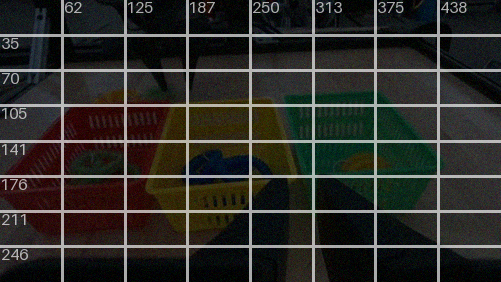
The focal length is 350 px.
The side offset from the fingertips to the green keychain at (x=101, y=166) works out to 0.173 m left.
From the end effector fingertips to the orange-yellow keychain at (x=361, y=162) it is 0.233 m.
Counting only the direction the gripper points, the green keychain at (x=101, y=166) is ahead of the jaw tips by 0.204 m.
